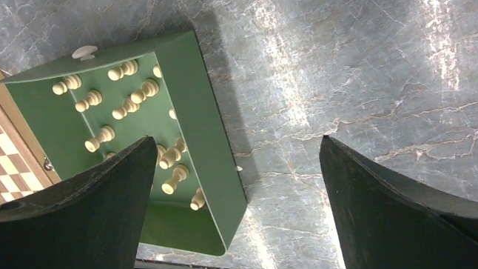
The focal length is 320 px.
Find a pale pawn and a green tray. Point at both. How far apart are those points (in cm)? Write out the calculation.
Pale pawn: pixel (180, 172), depth ~ 33.7 cm
Green tray: pixel (178, 227), depth ~ 33.9 cm
Offset across the image ~ 6.0 cm
Depth offset = 33.9 - 33.7 = 0.2 cm
Total distance = sqrt(offset across the image**2 + depth offset**2) = sqrt(6.0**2 + 0.2**2) = 6.0 cm
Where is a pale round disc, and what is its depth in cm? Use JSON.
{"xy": [82, 54], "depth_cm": 26.4}
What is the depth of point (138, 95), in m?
0.285
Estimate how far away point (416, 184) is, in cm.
9.0
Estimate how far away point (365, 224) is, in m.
0.096
